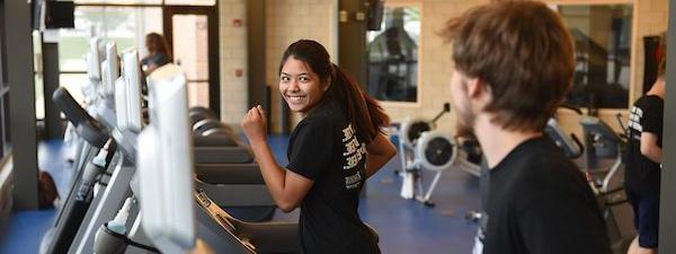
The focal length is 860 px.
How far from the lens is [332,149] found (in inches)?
103

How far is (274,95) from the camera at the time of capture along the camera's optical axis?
1257 cm

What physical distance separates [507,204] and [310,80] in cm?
136

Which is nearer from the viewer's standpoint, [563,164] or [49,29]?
[563,164]

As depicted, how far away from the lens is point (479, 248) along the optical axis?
15.3 ft

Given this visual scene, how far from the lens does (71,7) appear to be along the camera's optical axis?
6941 millimetres

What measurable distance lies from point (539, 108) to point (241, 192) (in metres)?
3.81

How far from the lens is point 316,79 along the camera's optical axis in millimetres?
2736

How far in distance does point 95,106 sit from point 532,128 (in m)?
4.01

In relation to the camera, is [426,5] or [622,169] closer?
[622,169]

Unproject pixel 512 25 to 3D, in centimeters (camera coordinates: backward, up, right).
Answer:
(-139, 16, 28)

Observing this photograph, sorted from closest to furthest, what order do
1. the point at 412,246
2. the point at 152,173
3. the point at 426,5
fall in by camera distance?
1. the point at 152,173
2. the point at 412,246
3. the point at 426,5

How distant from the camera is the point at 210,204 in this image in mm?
2980

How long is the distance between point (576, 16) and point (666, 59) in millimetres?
7834

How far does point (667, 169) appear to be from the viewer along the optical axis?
10.4ft

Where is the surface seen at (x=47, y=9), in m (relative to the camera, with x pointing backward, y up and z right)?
(-6.81, 0.93, -2.30)

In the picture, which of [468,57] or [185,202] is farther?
[468,57]

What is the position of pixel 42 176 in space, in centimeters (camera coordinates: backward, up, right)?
(-720, -41, -247)

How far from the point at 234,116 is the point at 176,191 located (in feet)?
38.0

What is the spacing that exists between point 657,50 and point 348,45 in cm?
410

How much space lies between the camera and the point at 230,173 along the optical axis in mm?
5707

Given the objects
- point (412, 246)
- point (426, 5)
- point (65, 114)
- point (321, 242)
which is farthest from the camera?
point (426, 5)

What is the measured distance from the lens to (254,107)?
9.11 feet
